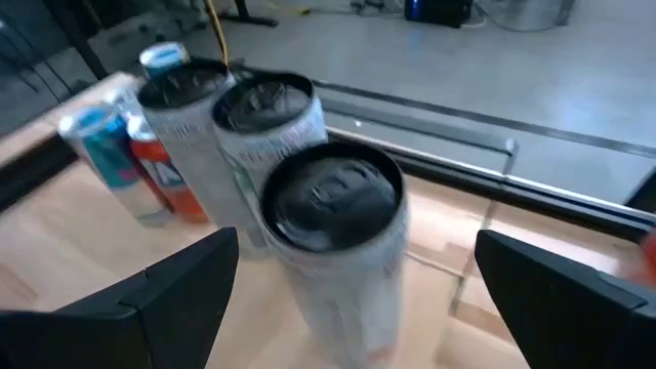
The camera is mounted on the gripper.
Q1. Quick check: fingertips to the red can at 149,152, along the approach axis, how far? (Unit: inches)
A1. 7.8 inches

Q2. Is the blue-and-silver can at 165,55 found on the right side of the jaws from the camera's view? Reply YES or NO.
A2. NO

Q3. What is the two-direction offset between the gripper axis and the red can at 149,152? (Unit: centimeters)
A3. left 18.2 centimeters; down 2.3 centimeters

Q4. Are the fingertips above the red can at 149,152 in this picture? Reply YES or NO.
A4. NO

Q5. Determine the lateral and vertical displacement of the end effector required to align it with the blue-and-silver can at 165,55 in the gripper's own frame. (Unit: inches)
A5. left 8.3 inches; up 2.4 inches

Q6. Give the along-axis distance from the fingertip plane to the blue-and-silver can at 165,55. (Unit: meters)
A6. 0.321 meters

